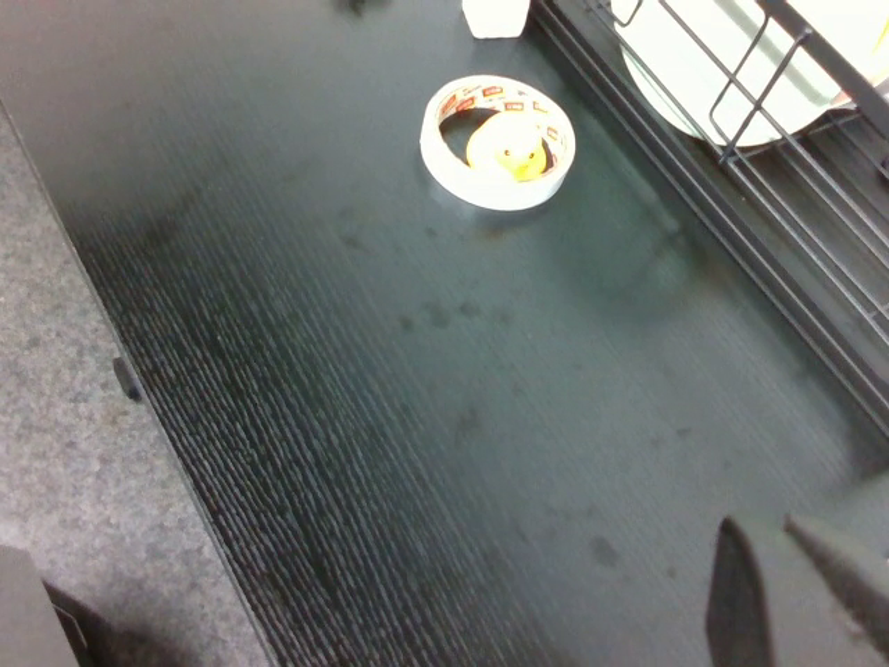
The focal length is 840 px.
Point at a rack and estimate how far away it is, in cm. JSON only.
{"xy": [798, 204], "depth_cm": 55.5}
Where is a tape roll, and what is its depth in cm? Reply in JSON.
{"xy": [482, 91], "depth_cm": 52.9}
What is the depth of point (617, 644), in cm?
38.7
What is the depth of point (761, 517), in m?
0.438
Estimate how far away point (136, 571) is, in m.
1.115
